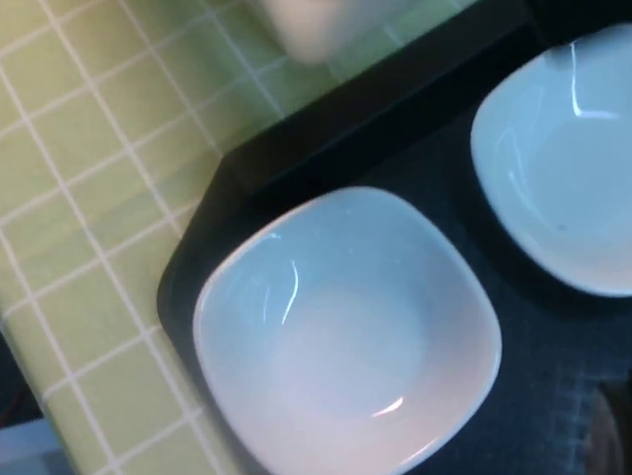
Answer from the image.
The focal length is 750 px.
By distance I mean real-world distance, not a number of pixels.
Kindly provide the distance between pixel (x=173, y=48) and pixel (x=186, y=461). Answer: About 22.0 centimetres.
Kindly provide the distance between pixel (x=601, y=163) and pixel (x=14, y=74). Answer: About 32.0 centimetres.
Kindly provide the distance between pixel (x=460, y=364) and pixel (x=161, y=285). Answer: About 14.9 centimetres.
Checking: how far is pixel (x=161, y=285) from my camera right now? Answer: About 37.3 centimetres.
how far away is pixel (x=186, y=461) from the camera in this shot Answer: About 35.4 centimetres.
